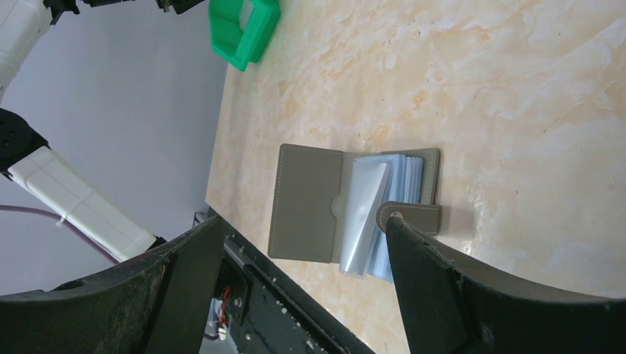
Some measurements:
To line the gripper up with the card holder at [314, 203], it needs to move 0.2in to the right.
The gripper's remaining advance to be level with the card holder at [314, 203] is 3.6in.
